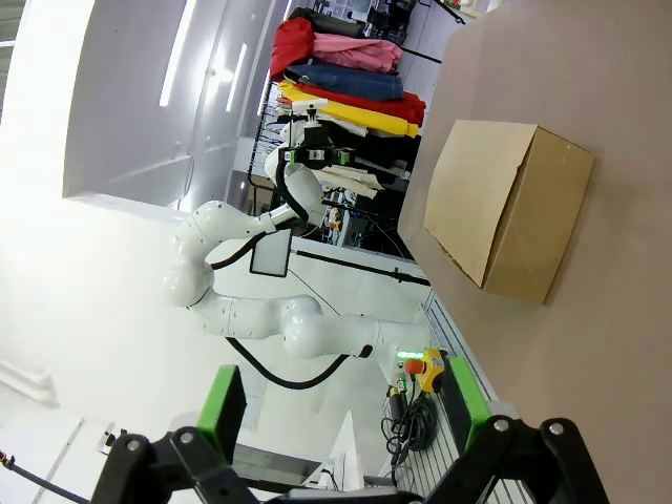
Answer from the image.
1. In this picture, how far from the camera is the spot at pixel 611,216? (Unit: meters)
Looks like 0.303 m.
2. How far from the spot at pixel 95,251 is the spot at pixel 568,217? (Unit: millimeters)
2316 mm or so.
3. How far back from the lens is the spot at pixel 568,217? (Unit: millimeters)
Somewhere near 355 mm.
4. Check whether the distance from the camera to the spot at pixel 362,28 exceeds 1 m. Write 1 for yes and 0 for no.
1
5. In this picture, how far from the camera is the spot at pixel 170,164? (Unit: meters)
Approximately 3.593 m.
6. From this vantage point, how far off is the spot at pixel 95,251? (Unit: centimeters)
I'd say 194.8 cm.
